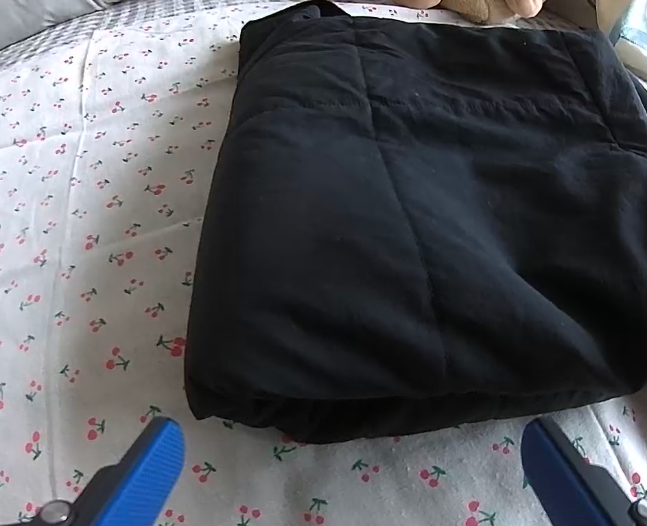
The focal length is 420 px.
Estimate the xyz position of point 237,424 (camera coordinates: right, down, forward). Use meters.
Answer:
(-0.043, 0.078, 0.195)

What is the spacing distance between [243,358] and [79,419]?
119 millimetres

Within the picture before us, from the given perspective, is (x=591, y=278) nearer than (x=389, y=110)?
Yes

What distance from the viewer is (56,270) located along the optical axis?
0.260 meters

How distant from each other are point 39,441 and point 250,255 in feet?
0.534

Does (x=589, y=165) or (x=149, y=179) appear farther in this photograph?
(x=149, y=179)

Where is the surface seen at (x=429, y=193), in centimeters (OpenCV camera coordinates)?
(4.7, -3.2, 18.3)

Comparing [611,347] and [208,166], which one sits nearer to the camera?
[611,347]

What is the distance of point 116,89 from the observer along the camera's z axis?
1.347 feet

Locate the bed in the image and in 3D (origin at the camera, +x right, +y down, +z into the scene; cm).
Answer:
[24,257], at (-23.0, -1.2, 26.7)

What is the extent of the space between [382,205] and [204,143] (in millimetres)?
229

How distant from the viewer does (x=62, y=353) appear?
0.716 ft

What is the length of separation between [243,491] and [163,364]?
0.083 metres

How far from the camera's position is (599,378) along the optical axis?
0.455ft

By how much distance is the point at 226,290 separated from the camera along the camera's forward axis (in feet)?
0.552

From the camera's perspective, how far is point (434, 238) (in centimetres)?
16.5

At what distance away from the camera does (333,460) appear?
0.605ft

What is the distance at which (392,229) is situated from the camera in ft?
0.556
